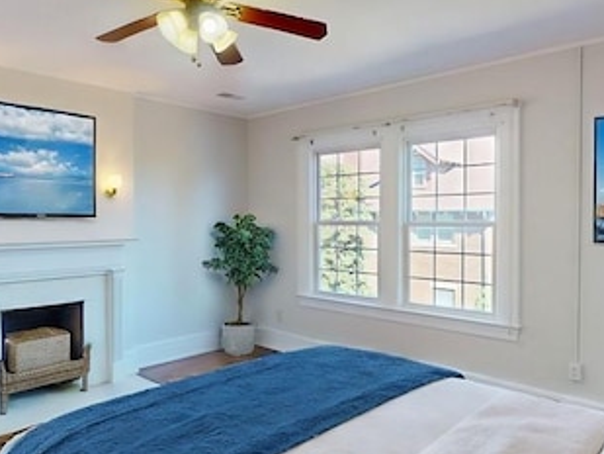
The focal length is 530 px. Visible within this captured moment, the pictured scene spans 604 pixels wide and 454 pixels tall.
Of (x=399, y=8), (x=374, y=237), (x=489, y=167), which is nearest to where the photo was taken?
(x=399, y=8)

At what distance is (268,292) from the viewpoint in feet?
18.6

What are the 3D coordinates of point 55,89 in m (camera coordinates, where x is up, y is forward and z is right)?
(1.11, 4.23, -1.98)

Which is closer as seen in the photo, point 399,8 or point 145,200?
point 399,8

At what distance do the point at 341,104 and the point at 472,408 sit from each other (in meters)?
3.47

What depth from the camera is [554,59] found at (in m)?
3.61

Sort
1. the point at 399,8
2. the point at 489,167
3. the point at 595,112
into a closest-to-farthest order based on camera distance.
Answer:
1. the point at 399,8
2. the point at 595,112
3. the point at 489,167

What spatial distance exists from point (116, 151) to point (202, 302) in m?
1.76

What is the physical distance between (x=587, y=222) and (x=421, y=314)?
4.86 feet

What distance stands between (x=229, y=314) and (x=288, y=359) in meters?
3.15

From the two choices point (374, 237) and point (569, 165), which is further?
point (374, 237)

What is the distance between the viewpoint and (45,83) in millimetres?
4173

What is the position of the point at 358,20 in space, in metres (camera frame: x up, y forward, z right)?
(1.20, 3.07, 0.33)

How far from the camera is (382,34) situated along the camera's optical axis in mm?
3303

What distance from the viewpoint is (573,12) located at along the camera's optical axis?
116 inches

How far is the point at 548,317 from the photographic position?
12.1ft

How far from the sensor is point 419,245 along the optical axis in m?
4.51

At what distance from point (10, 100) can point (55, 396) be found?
7.50 ft

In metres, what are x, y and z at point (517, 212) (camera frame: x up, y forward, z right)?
(0.11, 3.82, 1.56)

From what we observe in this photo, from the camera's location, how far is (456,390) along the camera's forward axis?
2.24 meters

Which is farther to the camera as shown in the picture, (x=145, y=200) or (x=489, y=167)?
(x=145, y=200)

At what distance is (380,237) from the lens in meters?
4.70

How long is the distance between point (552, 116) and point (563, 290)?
1.20 metres
